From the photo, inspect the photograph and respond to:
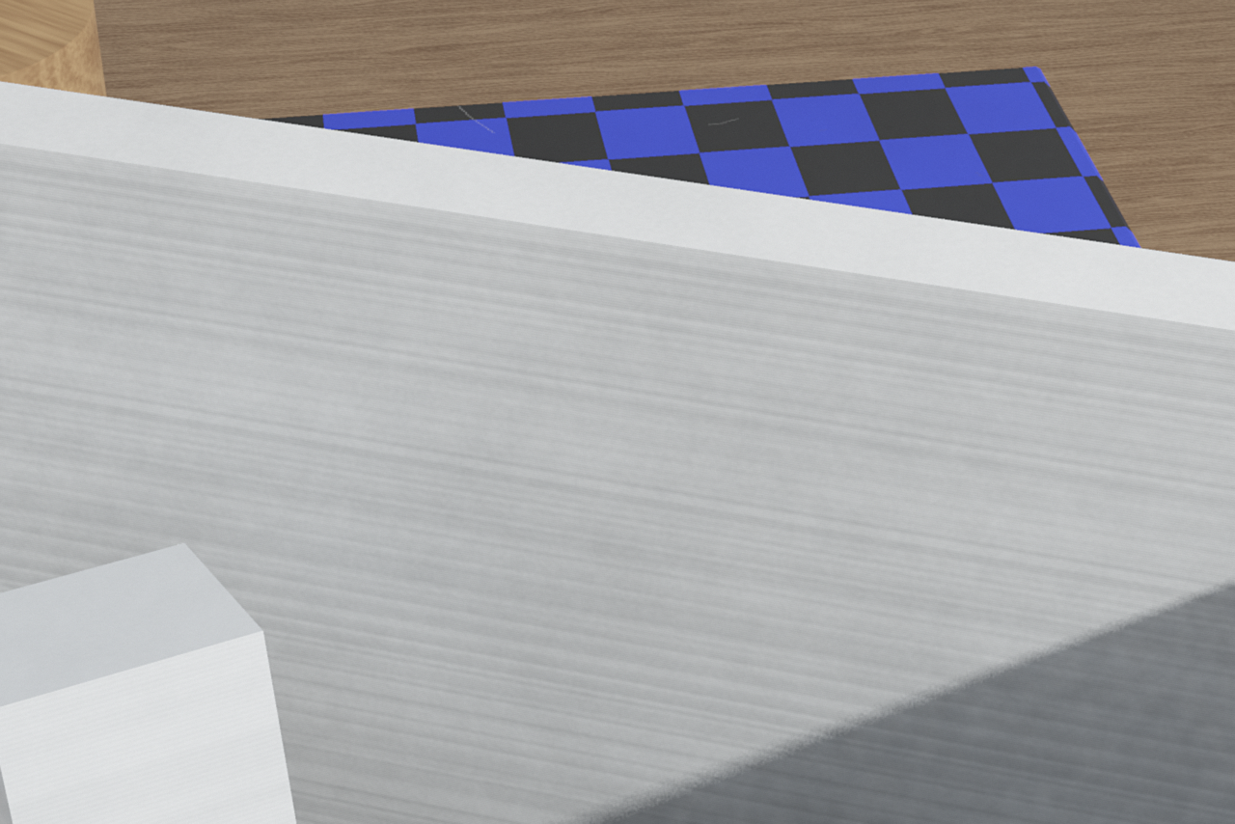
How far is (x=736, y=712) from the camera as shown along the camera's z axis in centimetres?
31.4

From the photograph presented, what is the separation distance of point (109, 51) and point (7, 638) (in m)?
2.05

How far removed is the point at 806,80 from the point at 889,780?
195.3 cm

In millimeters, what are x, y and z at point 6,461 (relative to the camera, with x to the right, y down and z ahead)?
(-81, 7, 320)

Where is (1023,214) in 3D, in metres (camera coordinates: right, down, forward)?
(0.098, -0.048, 0.586)

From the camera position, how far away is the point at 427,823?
0.34 m

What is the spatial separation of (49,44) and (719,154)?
18.2cm

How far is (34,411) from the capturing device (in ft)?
1.03

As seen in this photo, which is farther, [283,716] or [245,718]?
[283,716]

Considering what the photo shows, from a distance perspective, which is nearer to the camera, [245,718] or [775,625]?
[245,718]

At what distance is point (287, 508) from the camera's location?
1.024 feet

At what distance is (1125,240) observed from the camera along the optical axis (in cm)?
57.8

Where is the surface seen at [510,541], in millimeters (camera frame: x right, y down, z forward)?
(-13, 16, 306)

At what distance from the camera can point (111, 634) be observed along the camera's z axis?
278 millimetres

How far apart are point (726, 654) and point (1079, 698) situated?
4.4 cm

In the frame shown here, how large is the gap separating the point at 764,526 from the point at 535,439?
0.097ft

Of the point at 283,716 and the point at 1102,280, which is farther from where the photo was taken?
the point at 283,716

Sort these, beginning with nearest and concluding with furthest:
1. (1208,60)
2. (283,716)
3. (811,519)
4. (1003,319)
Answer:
1. (1003,319)
2. (811,519)
3. (283,716)
4. (1208,60)

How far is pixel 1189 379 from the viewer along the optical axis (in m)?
0.27

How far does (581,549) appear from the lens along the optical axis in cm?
30.4

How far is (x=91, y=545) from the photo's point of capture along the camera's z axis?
0.33 metres

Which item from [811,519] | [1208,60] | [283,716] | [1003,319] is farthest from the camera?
[1208,60]

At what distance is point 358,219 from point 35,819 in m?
0.08
